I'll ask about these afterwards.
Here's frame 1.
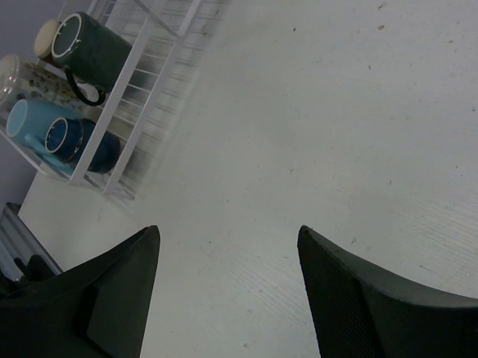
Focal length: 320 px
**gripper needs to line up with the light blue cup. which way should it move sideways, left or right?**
Left

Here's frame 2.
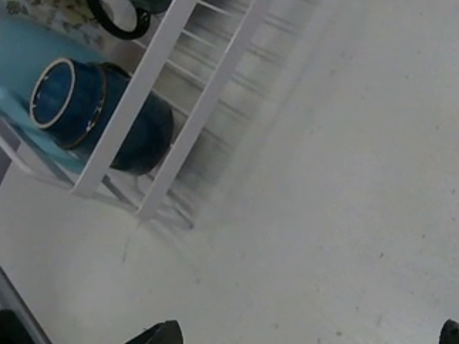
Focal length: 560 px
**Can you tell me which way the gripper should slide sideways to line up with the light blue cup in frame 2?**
Left

